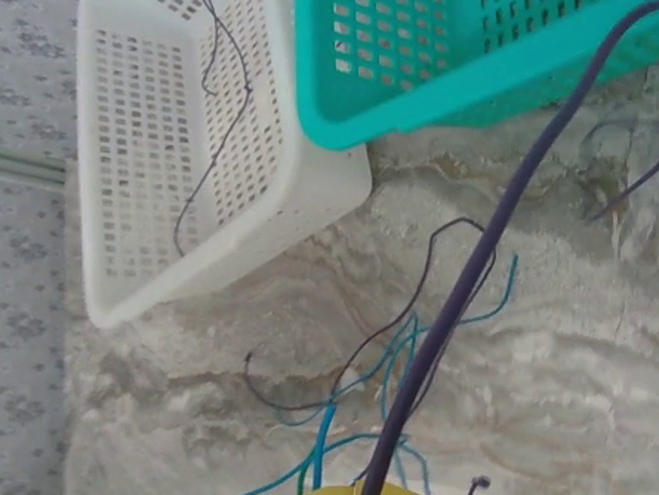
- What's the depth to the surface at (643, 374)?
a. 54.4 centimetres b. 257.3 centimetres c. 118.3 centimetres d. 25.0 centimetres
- d
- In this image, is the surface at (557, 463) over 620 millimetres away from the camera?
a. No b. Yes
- a
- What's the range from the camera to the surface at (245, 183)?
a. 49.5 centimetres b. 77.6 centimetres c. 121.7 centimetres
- a
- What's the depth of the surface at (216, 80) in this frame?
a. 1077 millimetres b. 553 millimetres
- b
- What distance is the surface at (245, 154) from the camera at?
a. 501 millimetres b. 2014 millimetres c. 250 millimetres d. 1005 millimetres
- a
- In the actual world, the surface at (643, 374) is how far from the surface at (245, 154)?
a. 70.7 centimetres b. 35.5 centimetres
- b
